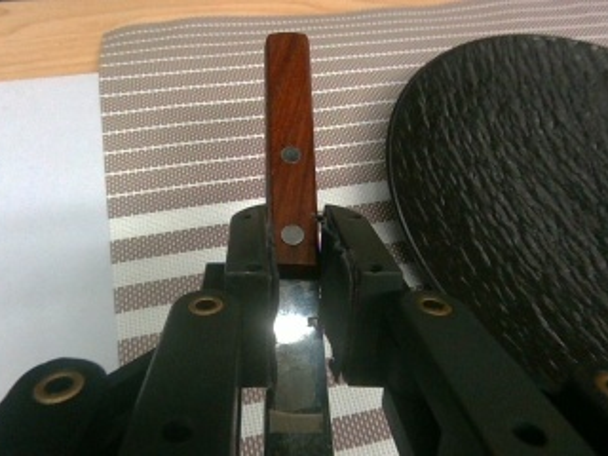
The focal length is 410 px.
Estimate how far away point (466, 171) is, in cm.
20.4
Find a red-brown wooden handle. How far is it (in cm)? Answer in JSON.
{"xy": [287, 122], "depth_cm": 11.6}
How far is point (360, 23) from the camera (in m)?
0.279
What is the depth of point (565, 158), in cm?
21.4
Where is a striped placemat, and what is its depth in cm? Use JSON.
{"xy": [177, 143], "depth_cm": 21.4}
